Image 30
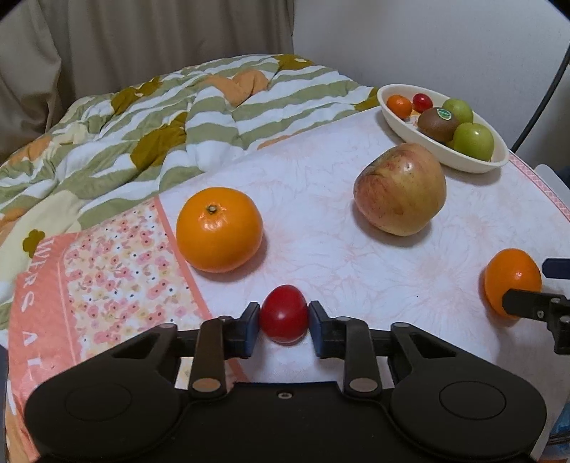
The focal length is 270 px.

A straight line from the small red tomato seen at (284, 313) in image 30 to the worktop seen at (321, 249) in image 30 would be three inches long.
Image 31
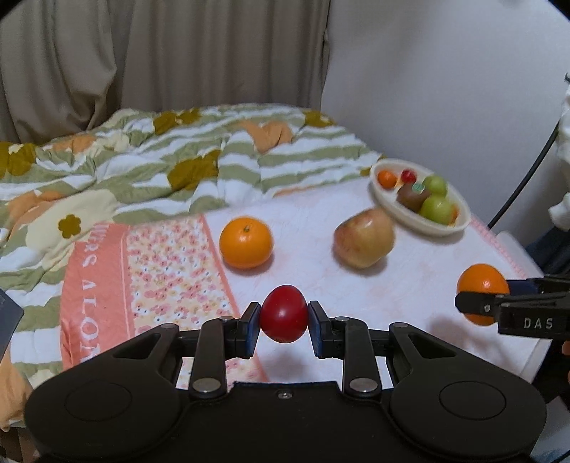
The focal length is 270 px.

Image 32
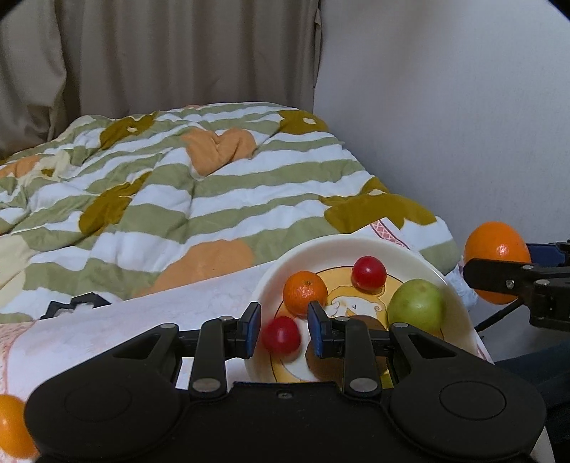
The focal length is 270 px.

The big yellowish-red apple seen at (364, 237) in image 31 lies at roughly eleven inches from the camera.
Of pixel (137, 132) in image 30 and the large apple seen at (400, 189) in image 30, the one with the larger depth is pixel (137, 132) in image 30.
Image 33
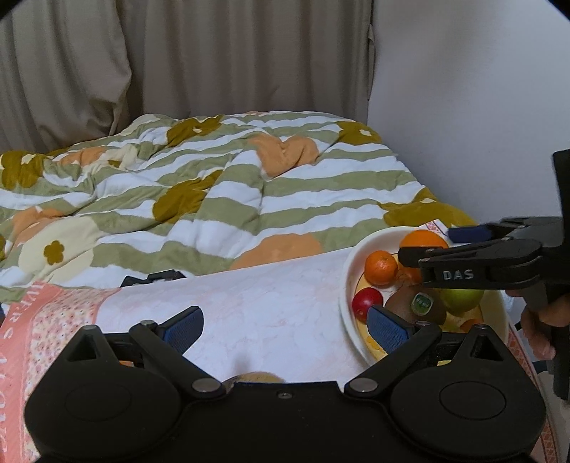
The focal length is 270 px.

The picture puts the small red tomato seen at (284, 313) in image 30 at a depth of five inches.
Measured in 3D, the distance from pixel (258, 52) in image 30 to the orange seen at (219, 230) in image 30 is fifty-eight inches.
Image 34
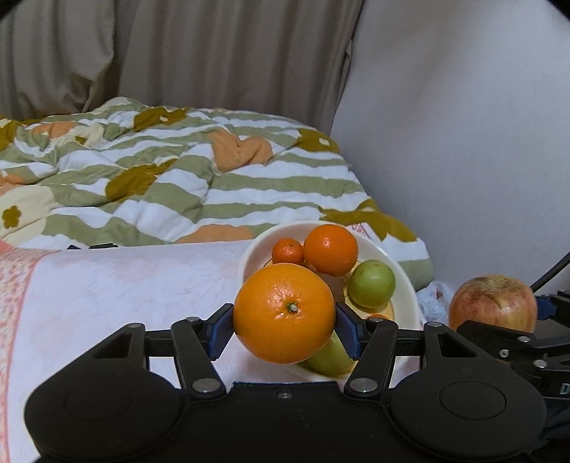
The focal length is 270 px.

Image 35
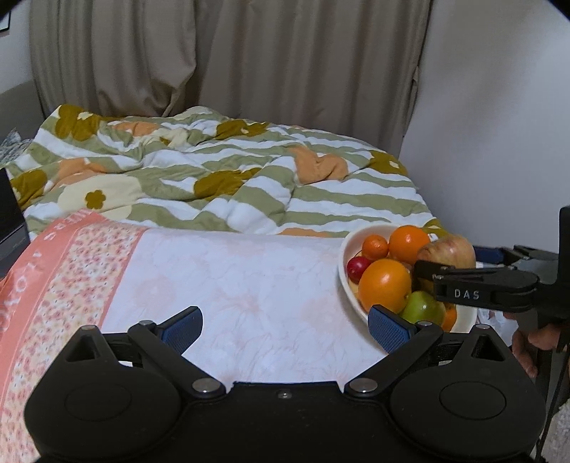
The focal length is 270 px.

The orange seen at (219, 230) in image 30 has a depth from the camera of six inches.
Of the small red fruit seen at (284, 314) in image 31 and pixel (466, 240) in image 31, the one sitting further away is pixel (466, 240) in image 31.
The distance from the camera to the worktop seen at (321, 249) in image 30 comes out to eight inches.
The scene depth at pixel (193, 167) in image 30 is eighteen inches.
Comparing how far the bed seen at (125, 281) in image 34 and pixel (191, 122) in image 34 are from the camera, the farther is pixel (191, 122) in image 34.
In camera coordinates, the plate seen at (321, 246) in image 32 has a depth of nine inches.
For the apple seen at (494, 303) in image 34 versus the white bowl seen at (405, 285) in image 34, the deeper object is the white bowl.
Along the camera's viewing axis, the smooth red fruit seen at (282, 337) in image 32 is seven inches out.
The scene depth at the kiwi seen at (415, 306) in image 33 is eight inches.
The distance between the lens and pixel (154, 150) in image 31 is thirty-three inches.
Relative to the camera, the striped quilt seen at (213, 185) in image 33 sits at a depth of twenty-six inches.
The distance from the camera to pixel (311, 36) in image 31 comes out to forty-seven inches.
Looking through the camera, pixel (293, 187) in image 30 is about nine inches away.
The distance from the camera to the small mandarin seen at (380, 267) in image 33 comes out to ten inches.
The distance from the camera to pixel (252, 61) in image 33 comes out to forty-one inches.
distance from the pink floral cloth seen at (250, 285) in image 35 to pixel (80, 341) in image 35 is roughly nine inches
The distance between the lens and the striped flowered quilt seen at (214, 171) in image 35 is thirty-three inches.
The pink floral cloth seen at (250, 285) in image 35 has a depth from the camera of twelve inches.
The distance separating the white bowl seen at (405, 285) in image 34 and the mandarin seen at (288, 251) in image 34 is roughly six inches.
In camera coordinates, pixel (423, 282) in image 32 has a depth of eight inches.
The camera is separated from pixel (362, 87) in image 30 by thirty inches.
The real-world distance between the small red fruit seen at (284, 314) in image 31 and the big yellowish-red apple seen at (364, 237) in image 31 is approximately seven inches.
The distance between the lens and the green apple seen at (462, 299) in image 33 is nine inches.
